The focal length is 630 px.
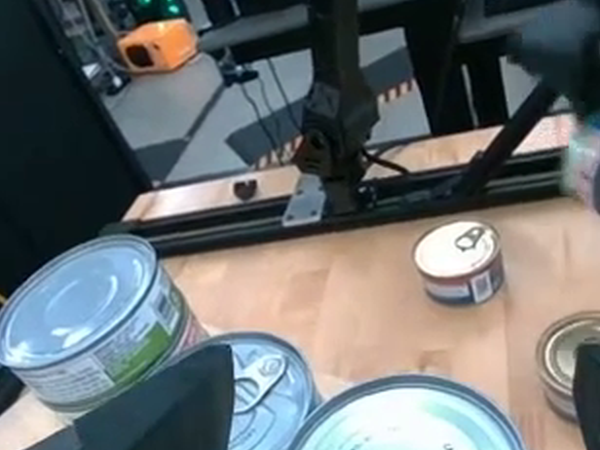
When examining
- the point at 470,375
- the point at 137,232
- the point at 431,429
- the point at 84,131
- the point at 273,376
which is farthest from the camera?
the point at 84,131

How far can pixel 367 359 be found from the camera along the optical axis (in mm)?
596

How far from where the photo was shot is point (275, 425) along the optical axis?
0.246m

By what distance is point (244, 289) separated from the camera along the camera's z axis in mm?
757

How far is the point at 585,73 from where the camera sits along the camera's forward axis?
39.6 centimetres

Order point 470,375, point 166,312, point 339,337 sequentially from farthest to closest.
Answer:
point 339,337 > point 470,375 > point 166,312

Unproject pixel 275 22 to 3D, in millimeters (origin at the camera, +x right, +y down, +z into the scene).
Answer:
(-38, -331, 1069)

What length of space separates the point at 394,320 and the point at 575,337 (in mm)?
193

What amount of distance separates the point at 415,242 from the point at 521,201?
0.418 feet

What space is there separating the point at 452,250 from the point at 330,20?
0.824 feet

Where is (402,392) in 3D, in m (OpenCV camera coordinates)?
(0.039, 0.063, 0.232)

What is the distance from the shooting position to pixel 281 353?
0.277 meters

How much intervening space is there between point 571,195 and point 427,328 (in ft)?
0.775

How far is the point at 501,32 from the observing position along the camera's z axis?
964 mm

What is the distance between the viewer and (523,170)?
728mm

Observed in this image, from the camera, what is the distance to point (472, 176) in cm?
70.2

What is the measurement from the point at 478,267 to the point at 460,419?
387mm

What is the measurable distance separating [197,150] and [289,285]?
2808mm

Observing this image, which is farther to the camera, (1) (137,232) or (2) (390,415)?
(1) (137,232)

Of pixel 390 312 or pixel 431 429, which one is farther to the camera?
pixel 390 312

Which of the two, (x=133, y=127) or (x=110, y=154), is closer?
(x=110, y=154)

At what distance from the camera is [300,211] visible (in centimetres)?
81.0

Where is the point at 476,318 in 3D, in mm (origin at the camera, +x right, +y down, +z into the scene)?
(169, 90, 590)
